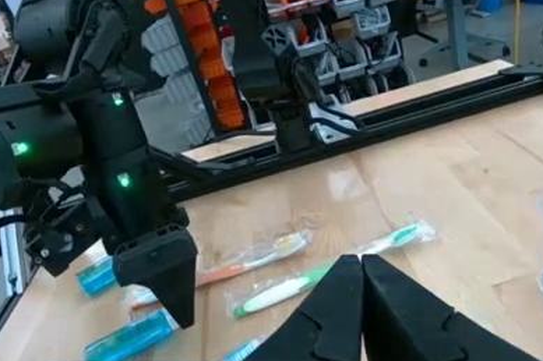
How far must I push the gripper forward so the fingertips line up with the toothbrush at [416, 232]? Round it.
29 cm more.
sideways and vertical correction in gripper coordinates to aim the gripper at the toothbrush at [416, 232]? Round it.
Shift 8 cm right and 13 cm down.
